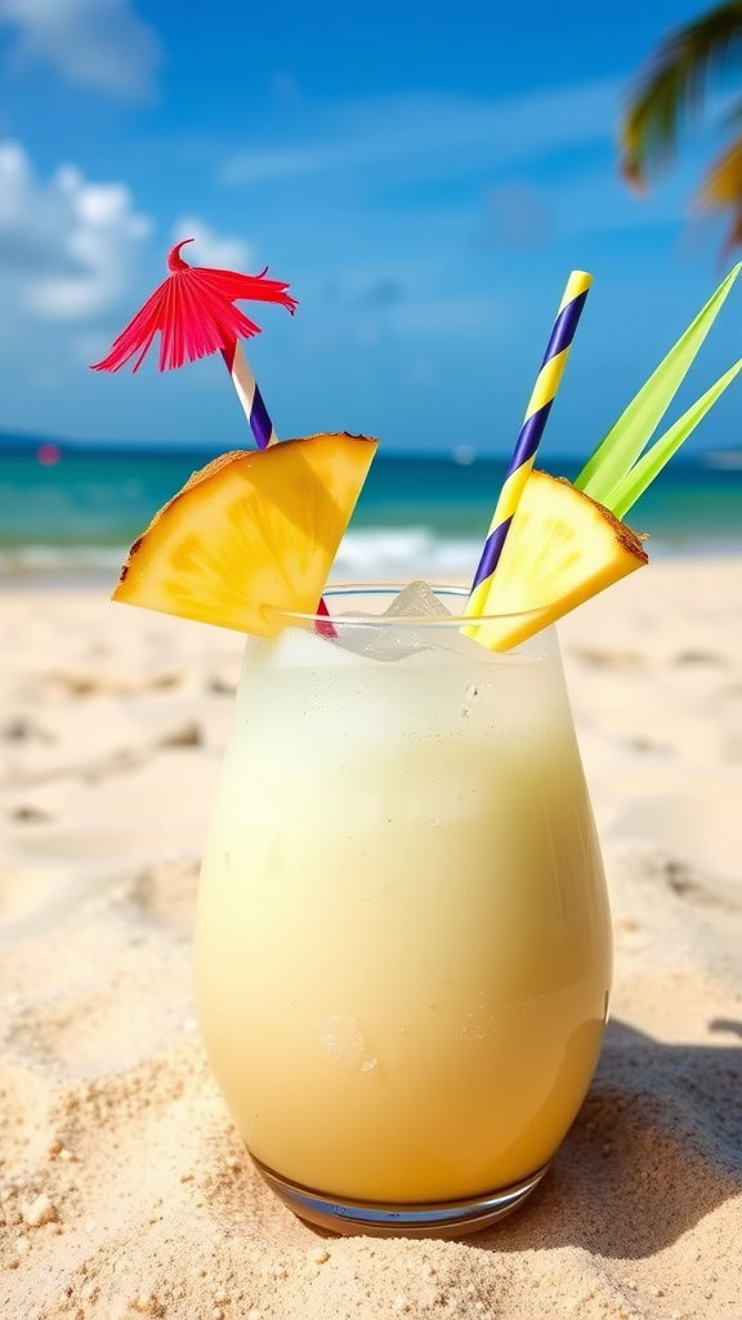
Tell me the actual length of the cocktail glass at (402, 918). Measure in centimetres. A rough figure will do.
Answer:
about 13 centimetres
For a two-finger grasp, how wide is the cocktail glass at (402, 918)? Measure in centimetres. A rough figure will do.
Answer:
about 8 centimetres
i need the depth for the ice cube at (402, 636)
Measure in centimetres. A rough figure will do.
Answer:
about 38 centimetres
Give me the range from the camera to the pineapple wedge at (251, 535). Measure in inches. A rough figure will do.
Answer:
about 15 inches
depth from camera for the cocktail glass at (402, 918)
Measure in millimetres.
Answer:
about 370 millimetres
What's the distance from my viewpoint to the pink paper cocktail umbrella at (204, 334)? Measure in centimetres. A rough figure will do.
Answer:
about 37 centimetres
